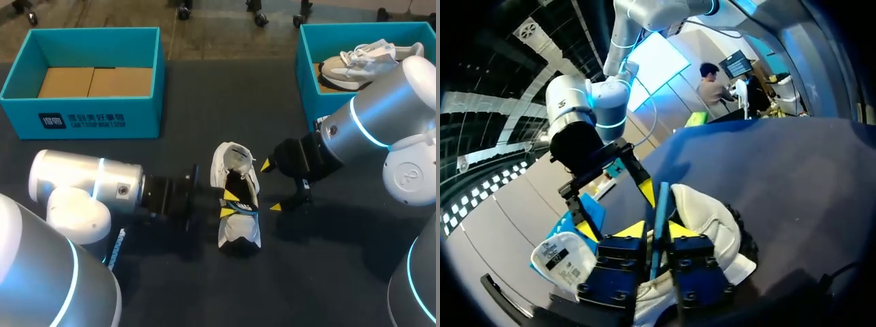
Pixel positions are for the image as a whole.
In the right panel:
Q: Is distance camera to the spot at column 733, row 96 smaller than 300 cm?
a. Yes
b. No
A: a
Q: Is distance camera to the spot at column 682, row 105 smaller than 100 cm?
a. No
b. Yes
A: a
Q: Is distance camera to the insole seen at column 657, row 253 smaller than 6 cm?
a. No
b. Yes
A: a
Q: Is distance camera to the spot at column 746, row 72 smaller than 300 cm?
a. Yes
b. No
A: a
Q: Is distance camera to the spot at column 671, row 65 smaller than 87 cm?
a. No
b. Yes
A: a
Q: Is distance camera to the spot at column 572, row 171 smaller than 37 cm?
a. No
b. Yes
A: b
